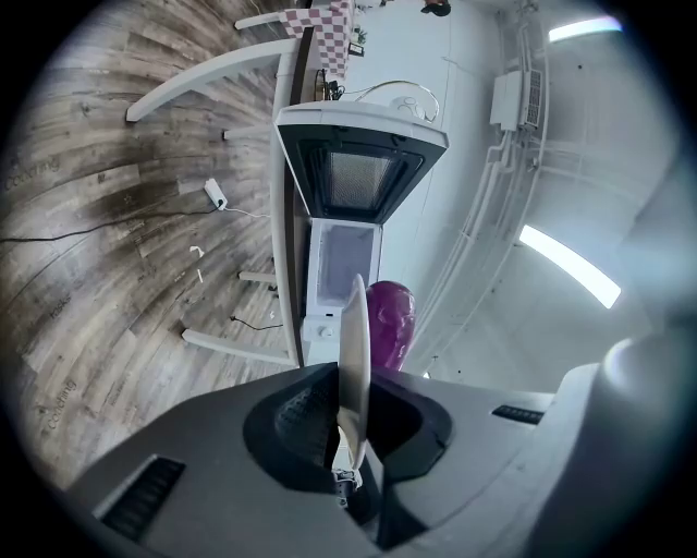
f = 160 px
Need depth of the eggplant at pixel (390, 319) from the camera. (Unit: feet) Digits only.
0.4
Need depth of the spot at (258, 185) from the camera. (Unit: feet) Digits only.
4.6
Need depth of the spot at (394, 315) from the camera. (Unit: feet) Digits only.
0.4
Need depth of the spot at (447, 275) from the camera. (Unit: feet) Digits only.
8.6
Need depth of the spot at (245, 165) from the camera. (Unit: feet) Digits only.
3.6
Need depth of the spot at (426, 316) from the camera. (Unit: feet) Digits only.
10.2
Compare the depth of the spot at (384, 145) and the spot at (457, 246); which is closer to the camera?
spot at (384, 145)
